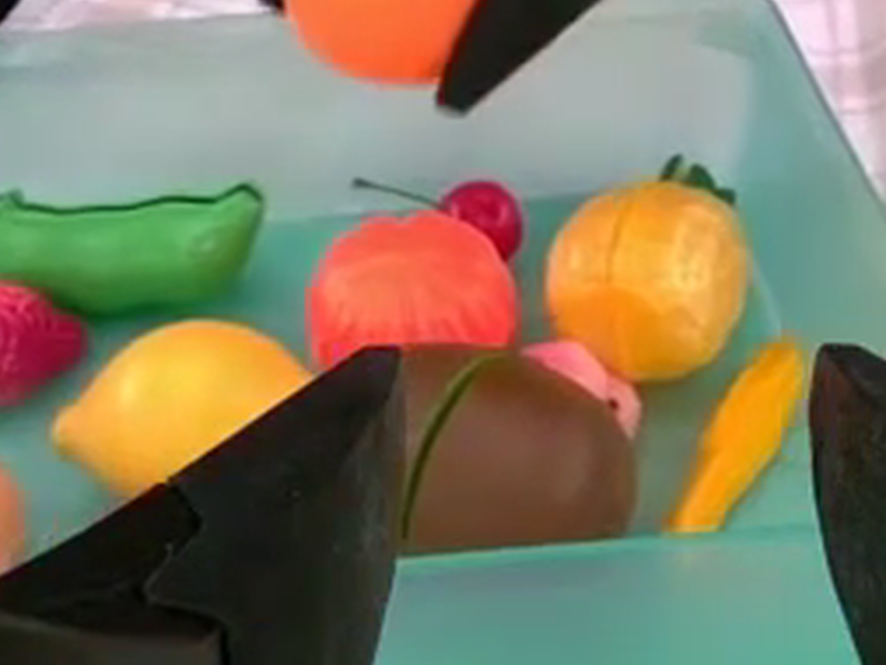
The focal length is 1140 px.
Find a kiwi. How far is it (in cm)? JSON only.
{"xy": [520, 449], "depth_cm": 21.8}
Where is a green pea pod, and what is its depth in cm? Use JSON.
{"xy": [99, 243], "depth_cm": 30.0}
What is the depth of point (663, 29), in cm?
32.2
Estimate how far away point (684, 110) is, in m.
0.334
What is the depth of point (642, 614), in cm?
18.4
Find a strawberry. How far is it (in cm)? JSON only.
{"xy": [1, 337], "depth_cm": 27.7}
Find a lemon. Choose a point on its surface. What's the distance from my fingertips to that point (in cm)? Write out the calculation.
Where the fingertips would meet: at (616, 399), depth ≈ 11.0 cm
Lemon: at (187, 400), depth ≈ 24.0 cm
Forward = object depth - fingertip depth = 24.0 - 11.0 = 13.0 cm
Right of the fingertips ≈ -7.9 cm
Down from the fingertips ≈ 2.3 cm
Total distance = sqrt(forward^2 + right^2 + down^2) = sqrt(13.0^2 + (-7.9)^2 + 2.3^2) = 15.4 cm
